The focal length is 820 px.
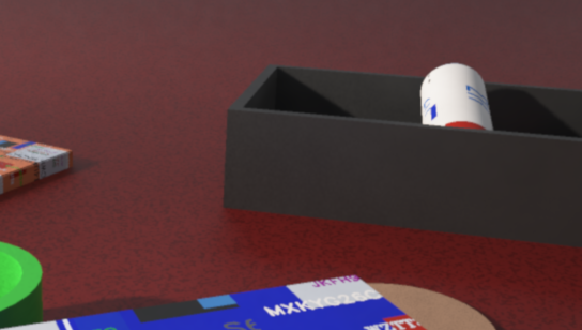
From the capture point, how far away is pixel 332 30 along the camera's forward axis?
163.1cm

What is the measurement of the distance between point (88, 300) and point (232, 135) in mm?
185

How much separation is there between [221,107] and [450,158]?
1.305 feet

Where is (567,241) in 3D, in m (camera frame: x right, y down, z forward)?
(0.191, 0.053, 0.587)

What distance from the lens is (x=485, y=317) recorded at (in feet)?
1.518

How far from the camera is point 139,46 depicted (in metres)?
1.302

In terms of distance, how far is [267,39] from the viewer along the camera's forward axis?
1.466 metres

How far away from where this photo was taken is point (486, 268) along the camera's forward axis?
1.769 ft

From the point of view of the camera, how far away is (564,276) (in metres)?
0.535

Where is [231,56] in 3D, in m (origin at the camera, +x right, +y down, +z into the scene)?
(-0.092, -0.168, 1.265)

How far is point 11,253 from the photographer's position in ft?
1.279

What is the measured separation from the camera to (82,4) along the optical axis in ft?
5.958

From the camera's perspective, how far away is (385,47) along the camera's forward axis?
57.01 inches

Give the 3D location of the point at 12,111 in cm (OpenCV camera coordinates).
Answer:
(-29.2, -5.5, 84.5)

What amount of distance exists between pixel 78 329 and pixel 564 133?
0.567 m
